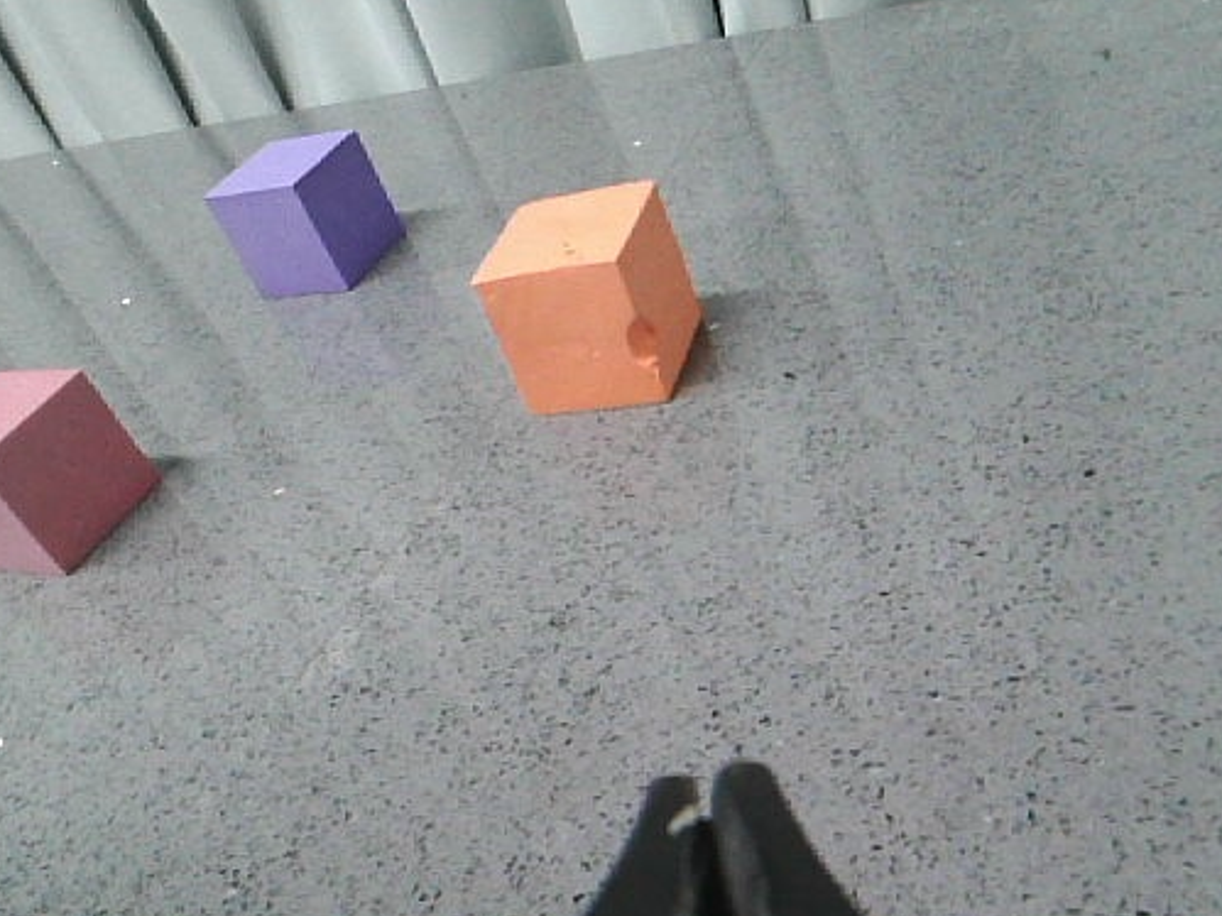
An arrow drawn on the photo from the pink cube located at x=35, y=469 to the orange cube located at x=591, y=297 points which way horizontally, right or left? right
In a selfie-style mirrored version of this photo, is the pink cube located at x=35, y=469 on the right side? yes
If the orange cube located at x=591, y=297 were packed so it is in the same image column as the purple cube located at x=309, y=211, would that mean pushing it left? yes
